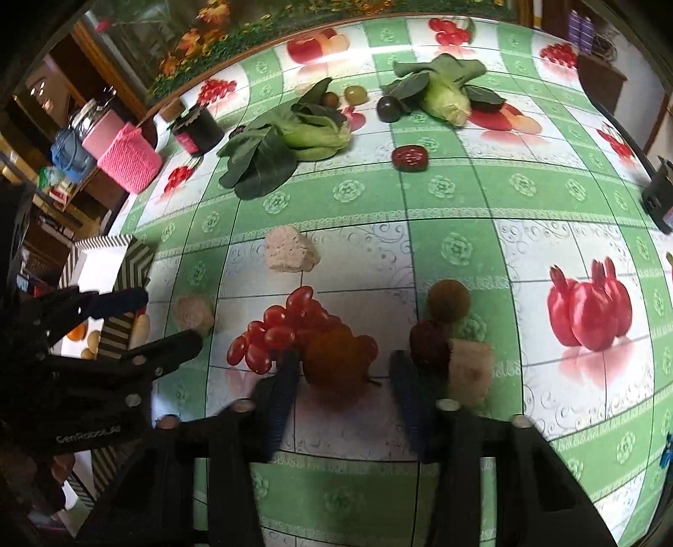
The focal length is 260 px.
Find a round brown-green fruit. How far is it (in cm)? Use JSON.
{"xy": [448, 301], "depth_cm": 11.6}
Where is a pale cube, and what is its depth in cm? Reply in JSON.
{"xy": [469, 366], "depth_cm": 9.5}
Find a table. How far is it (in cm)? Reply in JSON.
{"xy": [463, 202], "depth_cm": 15.4}
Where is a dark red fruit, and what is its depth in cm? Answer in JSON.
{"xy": [429, 343], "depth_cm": 11.4}
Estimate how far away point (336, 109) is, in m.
0.23
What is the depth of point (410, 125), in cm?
19.7
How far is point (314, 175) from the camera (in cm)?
19.4
